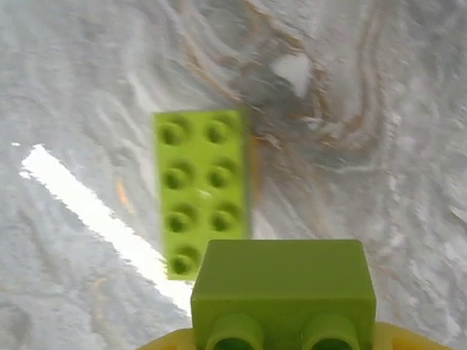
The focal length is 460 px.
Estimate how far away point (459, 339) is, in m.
0.259
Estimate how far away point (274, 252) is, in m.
0.093
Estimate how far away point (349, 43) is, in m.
0.233
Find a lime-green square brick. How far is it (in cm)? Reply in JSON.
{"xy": [283, 309], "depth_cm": 8.1}
